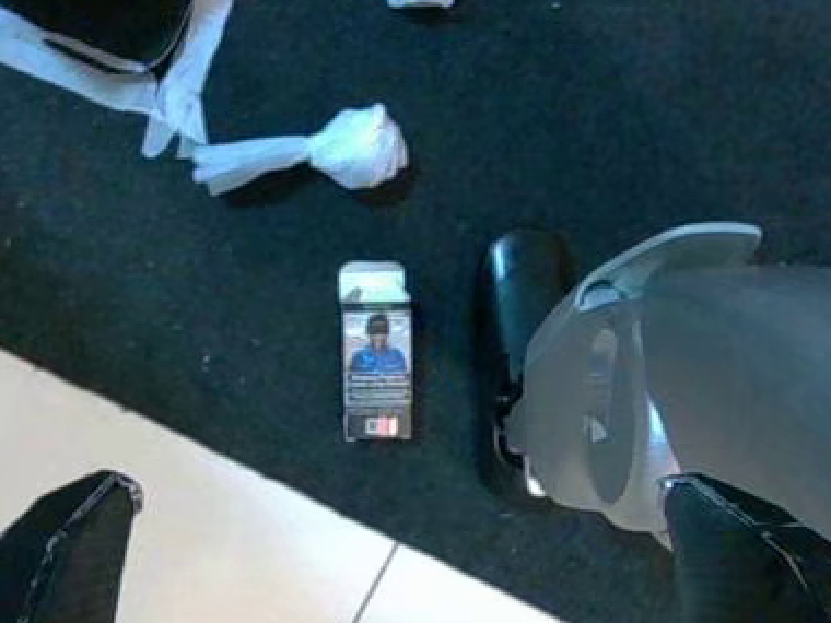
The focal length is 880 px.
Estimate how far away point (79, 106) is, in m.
0.60
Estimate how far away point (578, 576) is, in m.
0.65
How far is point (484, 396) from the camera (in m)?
0.63
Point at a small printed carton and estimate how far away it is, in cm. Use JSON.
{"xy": [379, 353], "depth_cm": 60.0}
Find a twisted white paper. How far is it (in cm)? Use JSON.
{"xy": [348, 149], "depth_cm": 57.1}
